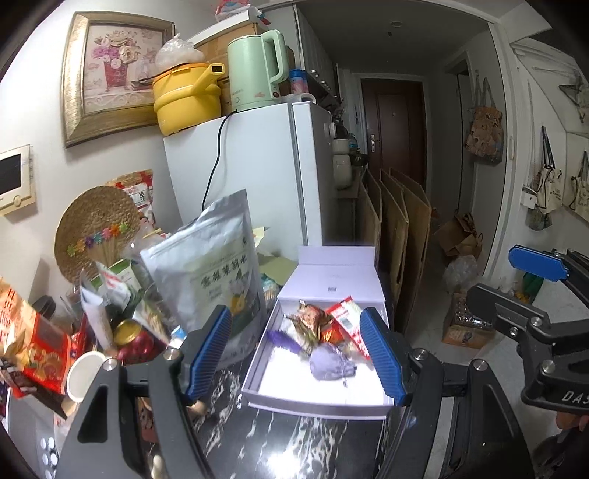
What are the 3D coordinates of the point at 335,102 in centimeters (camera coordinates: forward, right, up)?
(206.3, 45.8, 159.7)

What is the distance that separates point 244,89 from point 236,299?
0.526 meters

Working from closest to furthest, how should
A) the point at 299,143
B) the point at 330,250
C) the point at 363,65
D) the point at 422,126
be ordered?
the point at 299,143 < the point at 330,250 < the point at 363,65 < the point at 422,126

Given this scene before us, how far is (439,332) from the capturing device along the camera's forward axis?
1132 mm

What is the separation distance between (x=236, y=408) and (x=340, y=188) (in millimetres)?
1199

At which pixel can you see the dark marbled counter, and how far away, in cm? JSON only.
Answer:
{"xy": [295, 439], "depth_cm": 24.8}

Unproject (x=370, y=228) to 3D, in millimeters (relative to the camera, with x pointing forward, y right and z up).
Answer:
(691, 244, 66)

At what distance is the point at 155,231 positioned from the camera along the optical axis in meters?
0.522

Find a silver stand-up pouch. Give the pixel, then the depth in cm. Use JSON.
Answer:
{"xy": [217, 273], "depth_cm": 32.6}

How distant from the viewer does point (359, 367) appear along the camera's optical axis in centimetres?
34.9

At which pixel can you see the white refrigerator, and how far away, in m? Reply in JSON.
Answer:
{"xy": [258, 173], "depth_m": 0.587}

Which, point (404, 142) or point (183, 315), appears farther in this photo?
point (404, 142)

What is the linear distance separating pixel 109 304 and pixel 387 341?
436 millimetres

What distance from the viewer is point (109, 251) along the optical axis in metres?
0.409

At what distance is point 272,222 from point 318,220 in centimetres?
13.5

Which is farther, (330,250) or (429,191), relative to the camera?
(429,191)

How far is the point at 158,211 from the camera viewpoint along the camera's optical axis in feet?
2.233

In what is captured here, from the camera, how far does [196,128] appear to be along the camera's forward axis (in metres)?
0.559

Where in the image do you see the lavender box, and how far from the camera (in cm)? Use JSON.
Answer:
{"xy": [363, 275], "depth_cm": 55.0}

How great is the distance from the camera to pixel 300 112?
18.82 inches

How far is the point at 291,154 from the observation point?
537 mm
